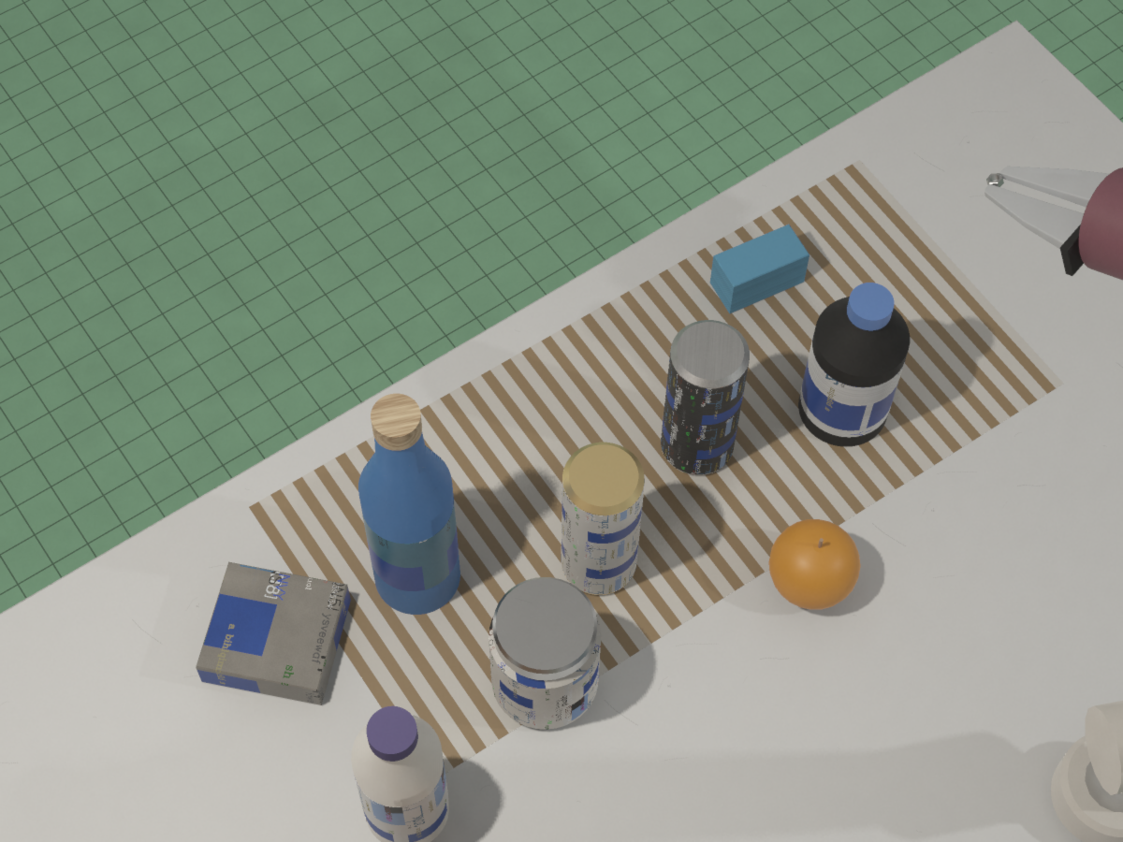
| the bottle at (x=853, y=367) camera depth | 4.4 feet |
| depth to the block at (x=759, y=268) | 4.8 feet |
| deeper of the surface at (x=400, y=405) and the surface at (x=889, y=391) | the surface at (x=889, y=391) |
